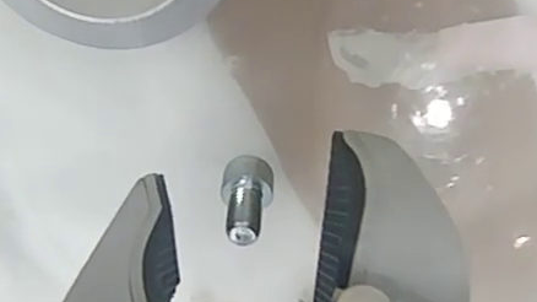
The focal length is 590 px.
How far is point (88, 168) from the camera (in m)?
0.149
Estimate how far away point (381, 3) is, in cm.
12.1
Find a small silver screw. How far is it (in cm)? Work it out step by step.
Position in the image: (239, 204)
Edges: (247, 155), (247, 246)
Span in pixels = 246 - 155 = 91 px
Actual span ≈ 2.2 cm
Depth = focal length * actual span / span in pixels = 590 * 2.2 / 91 = 14.3 cm
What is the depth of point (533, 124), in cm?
13.9
